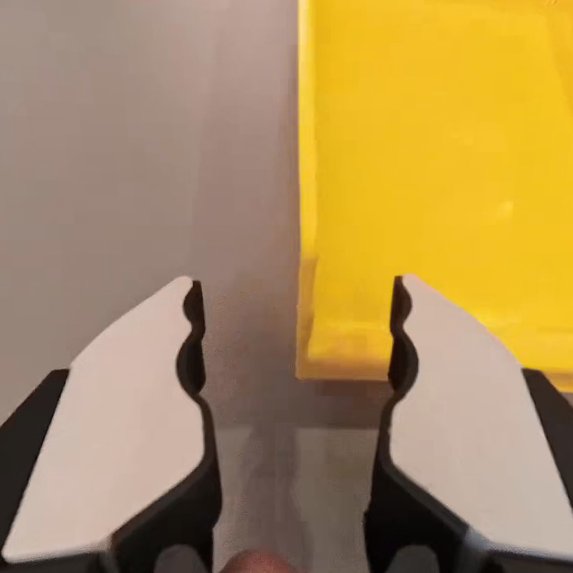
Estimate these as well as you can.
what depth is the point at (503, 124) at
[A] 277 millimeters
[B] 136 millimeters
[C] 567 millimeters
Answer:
A
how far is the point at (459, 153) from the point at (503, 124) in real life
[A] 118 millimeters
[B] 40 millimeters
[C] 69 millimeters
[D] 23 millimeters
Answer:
B
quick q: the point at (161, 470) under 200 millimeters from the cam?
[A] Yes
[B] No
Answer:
A
